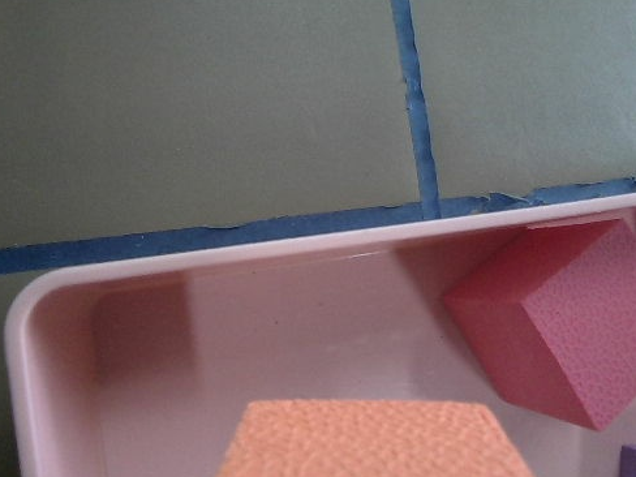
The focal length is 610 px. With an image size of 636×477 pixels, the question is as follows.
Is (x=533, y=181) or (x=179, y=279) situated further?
(x=533, y=181)

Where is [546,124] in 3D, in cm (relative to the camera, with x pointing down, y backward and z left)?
(-6.0, -31.6, -12.0)

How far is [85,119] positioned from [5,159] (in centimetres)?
3.4

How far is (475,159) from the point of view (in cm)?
30.2

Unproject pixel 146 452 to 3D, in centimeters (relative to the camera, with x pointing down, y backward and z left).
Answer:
(8.6, -24.8, 6.9)

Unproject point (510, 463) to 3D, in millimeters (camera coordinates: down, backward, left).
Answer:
(36, -99, -31)

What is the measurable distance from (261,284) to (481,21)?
0.176 meters

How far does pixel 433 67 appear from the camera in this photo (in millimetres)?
298

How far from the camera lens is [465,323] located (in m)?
0.285

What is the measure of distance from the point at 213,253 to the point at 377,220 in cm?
14.0

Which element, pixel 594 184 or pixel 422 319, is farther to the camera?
pixel 594 184

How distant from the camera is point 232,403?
0.259 metres

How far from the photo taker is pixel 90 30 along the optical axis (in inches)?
9.86

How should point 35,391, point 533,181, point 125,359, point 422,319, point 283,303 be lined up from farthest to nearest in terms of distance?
point 533,181 → point 422,319 → point 283,303 → point 125,359 → point 35,391

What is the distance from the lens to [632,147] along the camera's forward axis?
33.3 cm

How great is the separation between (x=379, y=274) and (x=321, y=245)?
0.121 meters

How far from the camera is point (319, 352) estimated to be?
0.891 feet

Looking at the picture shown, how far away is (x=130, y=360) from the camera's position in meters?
0.248

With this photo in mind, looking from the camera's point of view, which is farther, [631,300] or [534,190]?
[534,190]

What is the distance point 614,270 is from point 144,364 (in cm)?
19.5

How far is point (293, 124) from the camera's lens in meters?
0.275

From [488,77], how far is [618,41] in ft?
0.293

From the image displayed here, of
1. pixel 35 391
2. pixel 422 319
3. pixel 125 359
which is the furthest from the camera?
pixel 422 319
